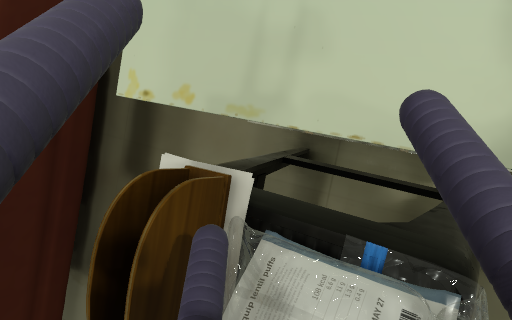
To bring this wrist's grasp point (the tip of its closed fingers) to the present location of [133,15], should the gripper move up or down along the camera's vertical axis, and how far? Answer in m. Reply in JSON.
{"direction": "up", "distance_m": 0.027}

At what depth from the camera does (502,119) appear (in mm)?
248

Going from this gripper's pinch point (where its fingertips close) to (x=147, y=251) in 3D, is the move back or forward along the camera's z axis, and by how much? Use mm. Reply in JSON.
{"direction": "forward", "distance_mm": 85}

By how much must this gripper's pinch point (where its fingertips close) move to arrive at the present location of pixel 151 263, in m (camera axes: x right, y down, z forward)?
(-0.065, 0.078, 0.090)

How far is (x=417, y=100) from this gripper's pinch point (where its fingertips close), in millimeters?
59

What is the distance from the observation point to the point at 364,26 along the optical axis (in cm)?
29.2

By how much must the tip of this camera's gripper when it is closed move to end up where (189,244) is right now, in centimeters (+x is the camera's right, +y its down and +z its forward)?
(-4.7, 7.3, 12.3)

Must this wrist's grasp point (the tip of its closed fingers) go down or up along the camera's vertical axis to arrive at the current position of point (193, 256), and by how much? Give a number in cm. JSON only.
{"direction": "down", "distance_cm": 5.3}

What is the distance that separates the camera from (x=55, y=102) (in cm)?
6.1

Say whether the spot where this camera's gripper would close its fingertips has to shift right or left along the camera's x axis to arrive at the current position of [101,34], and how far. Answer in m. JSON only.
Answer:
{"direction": "left", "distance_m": 0.033}

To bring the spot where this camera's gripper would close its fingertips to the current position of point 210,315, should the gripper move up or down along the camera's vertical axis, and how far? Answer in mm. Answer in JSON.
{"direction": "down", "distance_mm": 70}

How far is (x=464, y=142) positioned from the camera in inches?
3.88

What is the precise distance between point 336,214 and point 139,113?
802mm

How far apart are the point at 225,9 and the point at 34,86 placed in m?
0.326

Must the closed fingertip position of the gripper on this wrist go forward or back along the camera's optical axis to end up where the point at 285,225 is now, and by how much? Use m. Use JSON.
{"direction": "forward", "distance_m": 0.134}

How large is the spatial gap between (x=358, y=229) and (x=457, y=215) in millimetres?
183

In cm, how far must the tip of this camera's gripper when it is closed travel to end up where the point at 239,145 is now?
69.4

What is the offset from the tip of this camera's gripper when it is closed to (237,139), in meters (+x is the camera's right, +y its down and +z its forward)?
(-0.041, -0.035, 0.696)

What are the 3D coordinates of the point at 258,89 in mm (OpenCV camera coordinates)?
(2, -65, 337)

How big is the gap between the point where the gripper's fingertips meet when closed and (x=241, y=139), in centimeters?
69.2
